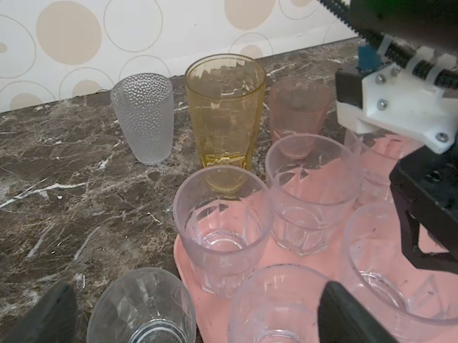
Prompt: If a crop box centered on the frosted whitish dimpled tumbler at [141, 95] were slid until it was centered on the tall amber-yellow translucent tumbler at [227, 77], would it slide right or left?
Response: right

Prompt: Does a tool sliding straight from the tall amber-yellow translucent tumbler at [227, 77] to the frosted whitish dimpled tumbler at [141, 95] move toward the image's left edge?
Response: yes

